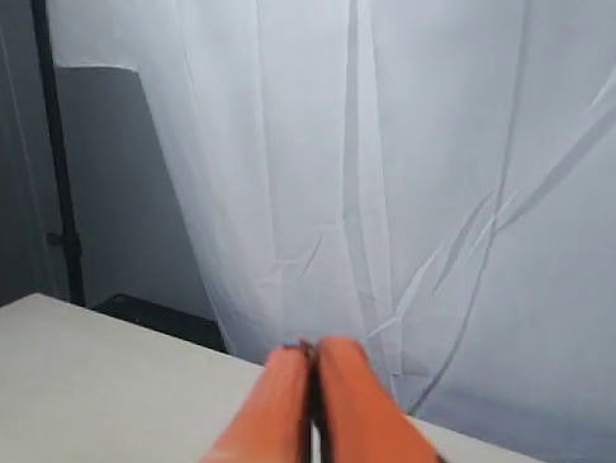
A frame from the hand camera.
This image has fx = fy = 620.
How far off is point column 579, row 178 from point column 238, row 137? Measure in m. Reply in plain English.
A string stretched from point column 238, row 137 to point column 579, row 178 would measure 0.38 m.
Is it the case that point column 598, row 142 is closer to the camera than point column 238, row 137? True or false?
True.
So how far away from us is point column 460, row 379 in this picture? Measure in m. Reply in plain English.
Point column 460, row 379 lies at roughly 0.67 m from the camera.
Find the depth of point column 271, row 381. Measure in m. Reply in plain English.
From the look of it, point column 271, row 381 is 0.10 m from the camera.
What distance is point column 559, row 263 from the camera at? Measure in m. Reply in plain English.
From where the picture was taken, point column 559, row 263 is about 0.56 m away.
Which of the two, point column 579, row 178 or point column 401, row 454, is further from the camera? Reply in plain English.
Between point column 401, row 454 and point column 579, row 178, the one that lies farther from the camera is point column 579, row 178.
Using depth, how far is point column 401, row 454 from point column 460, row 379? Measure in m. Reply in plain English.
Point column 401, row 454 and point column 460, row 379 are 0.62 m apart.
